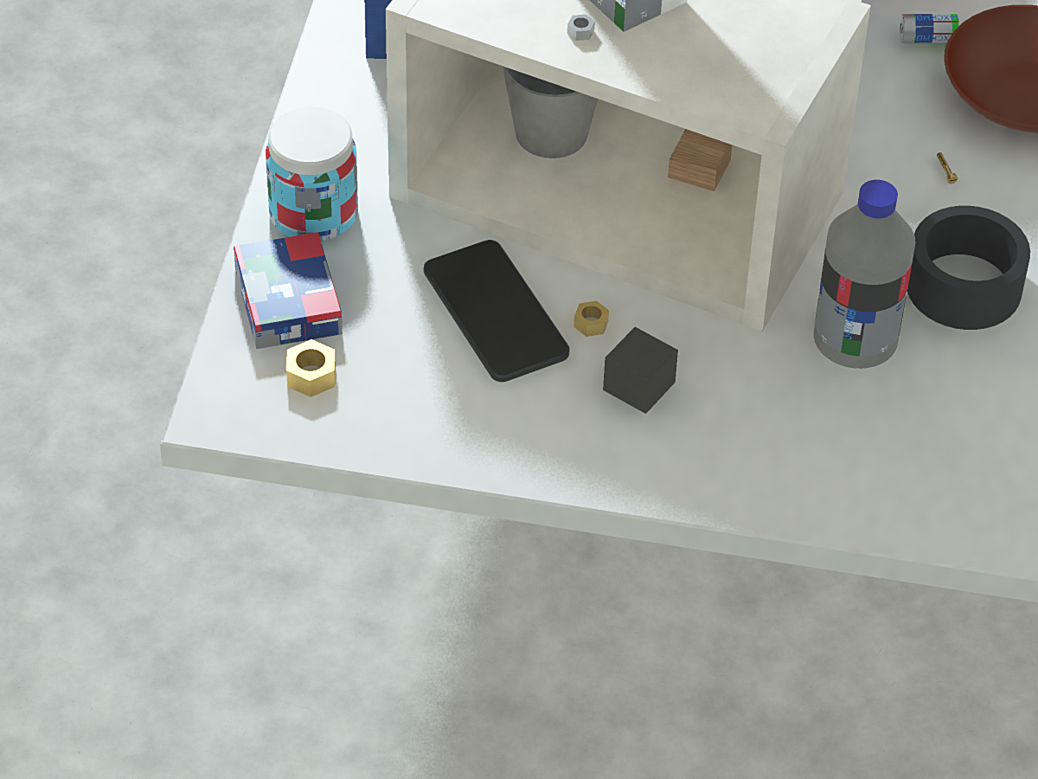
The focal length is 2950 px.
farther one between the nut at [591, 325] and point [842, 708] = Point [842, 708]
the battery at [927, 28] camera distance = 265 cm
distance camera to point [214, 319] = 243 cm
distance from point [842, 708] to the nut at [591, 325] = 89 cm
the bottle at [864, 280] range from camera = 233 cm
point [1022, 519] depth value = 231 cm
